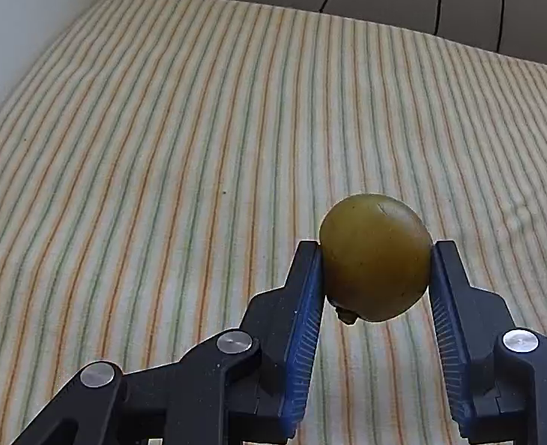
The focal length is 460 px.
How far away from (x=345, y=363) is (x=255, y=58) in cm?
20.2

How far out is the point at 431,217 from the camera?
22.2 centimetres

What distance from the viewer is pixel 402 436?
154 millimetres

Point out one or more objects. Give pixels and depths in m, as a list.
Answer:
- round olive-green fruit (375, 267): 0.109 m

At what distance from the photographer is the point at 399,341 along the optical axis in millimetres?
178

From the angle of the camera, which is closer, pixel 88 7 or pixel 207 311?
pixel 207 311

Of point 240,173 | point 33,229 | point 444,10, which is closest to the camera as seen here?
point 33,229

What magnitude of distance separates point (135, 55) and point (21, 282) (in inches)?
6.59

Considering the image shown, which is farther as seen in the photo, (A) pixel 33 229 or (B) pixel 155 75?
(B) pixel 155 75

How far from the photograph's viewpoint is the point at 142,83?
0.860 ft

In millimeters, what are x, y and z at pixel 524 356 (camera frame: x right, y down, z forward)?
(43, 26, 72)

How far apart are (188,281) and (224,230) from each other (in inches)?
1.18

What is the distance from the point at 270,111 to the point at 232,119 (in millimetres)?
23

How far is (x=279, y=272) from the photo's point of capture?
19.4 cm

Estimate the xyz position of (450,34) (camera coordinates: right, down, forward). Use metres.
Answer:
(0.201, -0.215, 0.471)

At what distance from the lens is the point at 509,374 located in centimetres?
7.2

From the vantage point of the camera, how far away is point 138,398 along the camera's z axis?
0.080 meters

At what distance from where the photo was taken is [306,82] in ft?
0.906
